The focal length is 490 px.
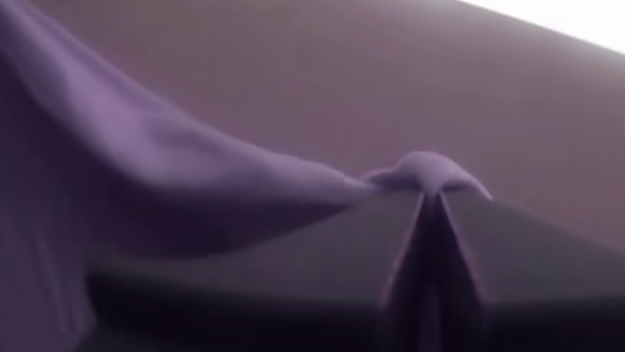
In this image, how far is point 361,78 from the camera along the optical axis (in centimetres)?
26.5

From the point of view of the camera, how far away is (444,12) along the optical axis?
254 millimetres

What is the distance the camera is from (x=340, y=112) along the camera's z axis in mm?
265

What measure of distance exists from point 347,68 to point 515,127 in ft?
0.328

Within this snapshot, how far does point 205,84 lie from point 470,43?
0.550ft

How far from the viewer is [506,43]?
0.775 ft

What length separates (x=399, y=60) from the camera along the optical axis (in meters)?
0.259

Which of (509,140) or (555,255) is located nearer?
(555,255)

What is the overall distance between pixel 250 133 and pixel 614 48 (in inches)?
8.25

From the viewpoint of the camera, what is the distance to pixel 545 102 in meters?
0.222

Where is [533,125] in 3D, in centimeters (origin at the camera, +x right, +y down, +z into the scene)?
(10.9, -2.3, 22.2)

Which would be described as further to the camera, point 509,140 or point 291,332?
point 509,140

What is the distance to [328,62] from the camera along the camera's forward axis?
27.5 cm

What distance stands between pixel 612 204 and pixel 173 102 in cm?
26.8

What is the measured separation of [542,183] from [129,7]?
32.9 cm

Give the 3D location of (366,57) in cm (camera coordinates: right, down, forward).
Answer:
(3.0, -6.7, 26.7)

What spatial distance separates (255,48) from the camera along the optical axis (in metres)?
0.299

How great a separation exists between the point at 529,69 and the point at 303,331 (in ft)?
0.748

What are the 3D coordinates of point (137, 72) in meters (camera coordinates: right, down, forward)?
(-0.131, -0.068, 0.336)

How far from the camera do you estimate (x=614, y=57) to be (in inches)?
8.29
